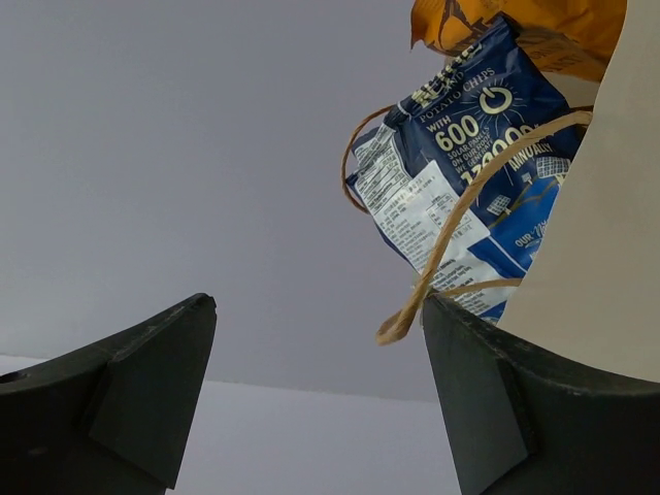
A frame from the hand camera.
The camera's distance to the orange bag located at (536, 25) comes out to 18.0 cm.
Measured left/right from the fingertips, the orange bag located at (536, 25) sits 9.8 cm to the right.
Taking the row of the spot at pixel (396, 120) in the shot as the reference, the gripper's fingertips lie below it.
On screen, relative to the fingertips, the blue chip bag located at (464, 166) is higher.
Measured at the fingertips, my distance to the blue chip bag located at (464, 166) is 11.7 cm.
